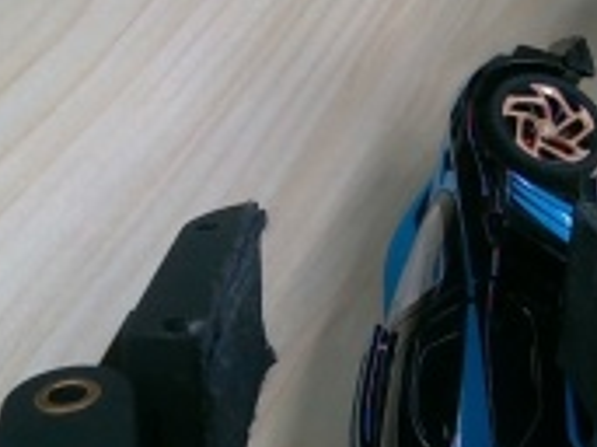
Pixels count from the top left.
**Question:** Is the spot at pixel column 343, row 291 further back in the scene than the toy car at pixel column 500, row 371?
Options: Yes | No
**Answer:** Yes

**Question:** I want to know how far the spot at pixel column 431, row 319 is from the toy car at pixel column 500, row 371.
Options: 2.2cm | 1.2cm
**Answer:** 1.2cm

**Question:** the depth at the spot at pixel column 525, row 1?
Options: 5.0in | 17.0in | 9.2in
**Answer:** 9.2in

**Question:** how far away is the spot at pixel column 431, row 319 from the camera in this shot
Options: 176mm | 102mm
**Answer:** 102mm

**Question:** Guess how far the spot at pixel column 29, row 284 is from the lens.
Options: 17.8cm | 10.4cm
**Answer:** 17.8cm

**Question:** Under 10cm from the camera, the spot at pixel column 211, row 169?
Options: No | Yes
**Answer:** No

